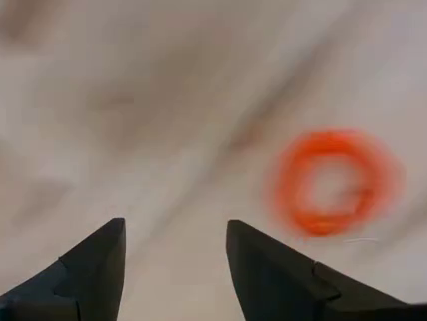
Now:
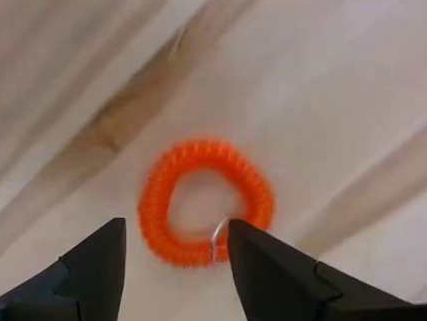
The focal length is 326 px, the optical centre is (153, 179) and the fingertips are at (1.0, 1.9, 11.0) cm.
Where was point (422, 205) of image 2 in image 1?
out of view
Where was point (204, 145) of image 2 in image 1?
[326, 140]
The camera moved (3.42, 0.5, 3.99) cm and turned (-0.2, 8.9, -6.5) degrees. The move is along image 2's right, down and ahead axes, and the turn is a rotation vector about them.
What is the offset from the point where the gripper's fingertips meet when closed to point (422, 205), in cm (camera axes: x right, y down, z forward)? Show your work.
Same point in image 1: out of view, so can't triangulate
Estimated depth ~ 14.4 cm
Right of the camera ~ 12.1 cm
Down from the camera ~ 1.1 cm
Offset = (right, down, depth) - fingertips = (12.1, 1.1, 14.4) - (1.0, 1.9, 11.0) = (11.1, -0.8, 3.4) cm
Between the fingers? no
